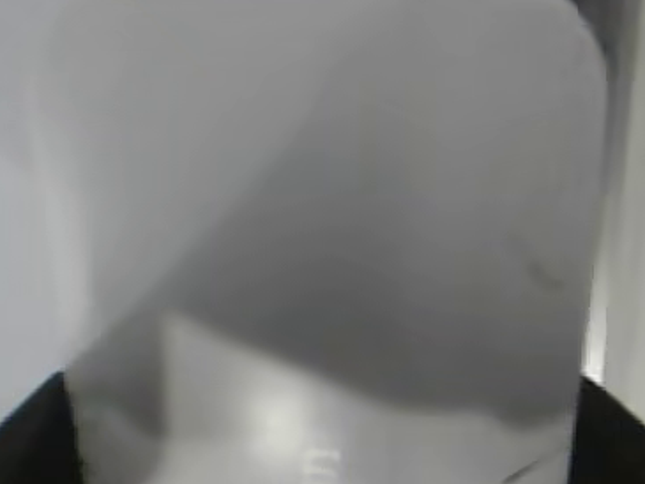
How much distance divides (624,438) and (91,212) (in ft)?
0.213

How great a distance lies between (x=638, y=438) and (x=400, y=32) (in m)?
0.052

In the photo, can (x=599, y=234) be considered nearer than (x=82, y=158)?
No

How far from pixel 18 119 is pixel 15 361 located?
7.4 cm

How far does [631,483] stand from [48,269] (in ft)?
0.639

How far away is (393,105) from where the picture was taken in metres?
0.096

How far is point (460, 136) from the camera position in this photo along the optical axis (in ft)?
0.317

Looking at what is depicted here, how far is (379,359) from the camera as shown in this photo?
0.103 meters

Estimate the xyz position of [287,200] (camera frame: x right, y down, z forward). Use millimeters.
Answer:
(-4, -5, 98)

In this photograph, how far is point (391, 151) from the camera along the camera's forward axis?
97mm

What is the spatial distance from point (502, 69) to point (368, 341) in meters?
0.035

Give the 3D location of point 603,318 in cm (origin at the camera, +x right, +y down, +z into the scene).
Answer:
(7.9, 2.2, 24.5)

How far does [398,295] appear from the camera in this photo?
0.101 metres

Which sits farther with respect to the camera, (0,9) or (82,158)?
(0,9)

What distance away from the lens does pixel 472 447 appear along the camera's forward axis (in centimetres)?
10.6

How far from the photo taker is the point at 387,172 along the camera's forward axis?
97mm

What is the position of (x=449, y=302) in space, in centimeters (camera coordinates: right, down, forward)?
(1.5, 0.7, 10.1)

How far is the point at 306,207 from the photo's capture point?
9.8 centimetres

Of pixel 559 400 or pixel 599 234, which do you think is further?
pixel 599 234

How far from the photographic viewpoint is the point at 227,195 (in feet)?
0.322
